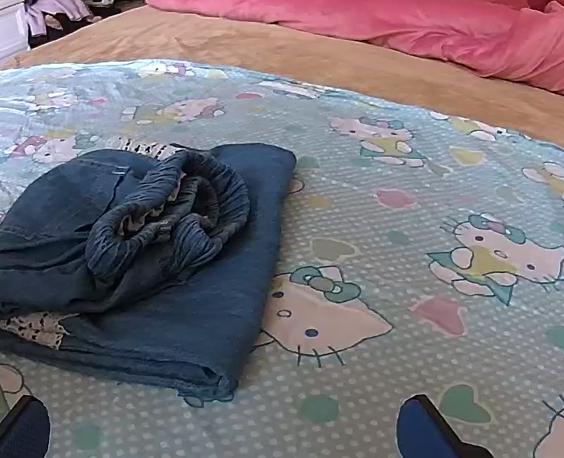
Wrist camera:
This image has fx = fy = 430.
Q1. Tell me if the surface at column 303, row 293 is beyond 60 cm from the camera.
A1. no

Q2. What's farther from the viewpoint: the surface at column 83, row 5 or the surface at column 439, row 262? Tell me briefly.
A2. Looks like the surface at column 83, row 5.

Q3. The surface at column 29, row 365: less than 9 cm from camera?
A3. no

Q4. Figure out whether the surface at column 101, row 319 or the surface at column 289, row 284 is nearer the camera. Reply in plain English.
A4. The surface at column 101, row 319, by the look of it.

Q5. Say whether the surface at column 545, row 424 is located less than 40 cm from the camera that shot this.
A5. yes

